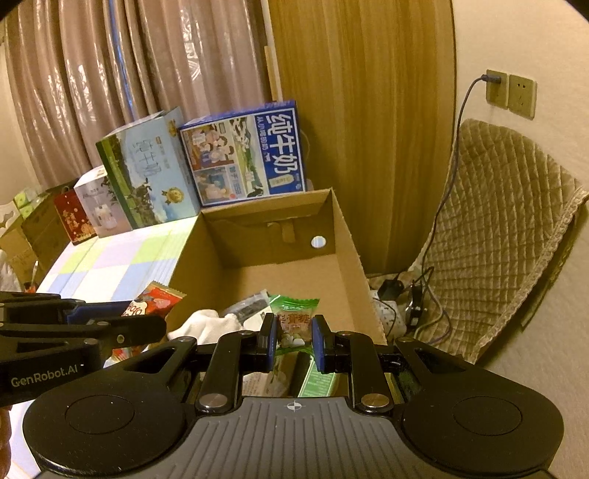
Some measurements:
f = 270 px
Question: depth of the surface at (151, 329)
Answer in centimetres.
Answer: 15.0 cm

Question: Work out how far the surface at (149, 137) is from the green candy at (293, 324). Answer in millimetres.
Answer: 587 mm

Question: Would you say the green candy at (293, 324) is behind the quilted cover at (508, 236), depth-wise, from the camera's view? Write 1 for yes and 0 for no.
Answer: 0

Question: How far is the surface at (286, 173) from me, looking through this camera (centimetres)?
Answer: 63.6 cm

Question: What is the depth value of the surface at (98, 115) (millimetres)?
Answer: 1186 mm

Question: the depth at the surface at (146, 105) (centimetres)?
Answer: 121.4 cm

